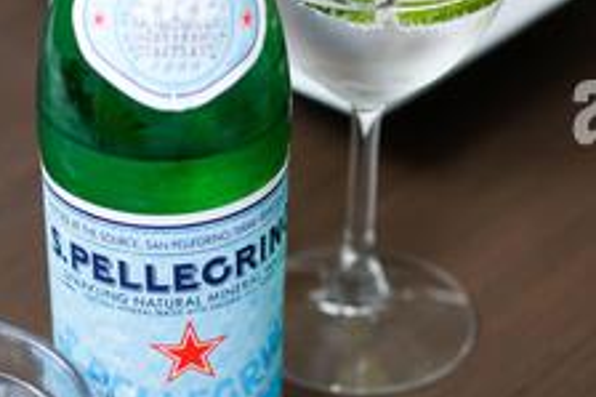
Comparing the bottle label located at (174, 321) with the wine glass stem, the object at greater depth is the wine glass stem.
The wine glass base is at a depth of 904 mm.
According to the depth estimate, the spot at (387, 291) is 918 mm from the camera.
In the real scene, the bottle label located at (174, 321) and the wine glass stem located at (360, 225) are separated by 142 mm, point to point.
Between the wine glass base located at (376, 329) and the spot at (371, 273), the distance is 22 mm.
